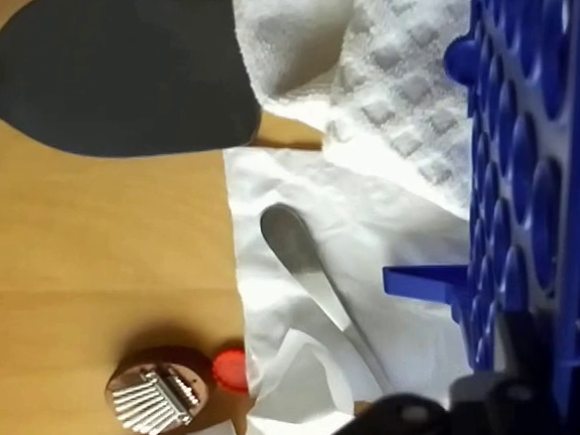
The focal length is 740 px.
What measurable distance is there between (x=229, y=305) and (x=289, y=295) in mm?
42

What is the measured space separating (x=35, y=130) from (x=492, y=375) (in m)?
0.309

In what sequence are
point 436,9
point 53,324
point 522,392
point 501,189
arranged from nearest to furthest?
point 522,392 < point 501,189 < point 436,9 < point 53,324

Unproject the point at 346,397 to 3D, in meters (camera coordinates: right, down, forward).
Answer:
(0.033, 0.105, 0.426)

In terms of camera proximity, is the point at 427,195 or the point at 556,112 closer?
the point at 556,112

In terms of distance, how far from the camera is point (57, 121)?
0.392 meters

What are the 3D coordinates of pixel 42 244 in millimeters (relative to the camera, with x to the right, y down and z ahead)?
(-141, 17, 470)

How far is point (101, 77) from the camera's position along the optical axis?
0.386 meters

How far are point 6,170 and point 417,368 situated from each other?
0.848ft

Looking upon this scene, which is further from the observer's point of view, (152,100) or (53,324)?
(53,324)

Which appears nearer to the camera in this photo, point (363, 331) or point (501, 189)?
point (501, 189)

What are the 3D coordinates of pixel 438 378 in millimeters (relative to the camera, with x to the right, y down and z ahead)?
(89, 97, 434)

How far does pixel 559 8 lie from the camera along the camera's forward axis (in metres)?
0.114

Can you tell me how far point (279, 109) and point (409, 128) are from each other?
0.062 m

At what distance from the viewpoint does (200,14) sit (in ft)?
1.243

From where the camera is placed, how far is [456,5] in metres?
0.305

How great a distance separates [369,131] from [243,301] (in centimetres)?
16.2

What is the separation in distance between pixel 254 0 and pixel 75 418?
324mm

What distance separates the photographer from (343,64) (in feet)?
1.049

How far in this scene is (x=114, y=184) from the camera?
0.441 metres

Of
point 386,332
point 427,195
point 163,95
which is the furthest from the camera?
point 386,332

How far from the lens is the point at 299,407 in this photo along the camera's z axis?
1.446 feet

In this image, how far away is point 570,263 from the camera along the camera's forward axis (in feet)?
0.378
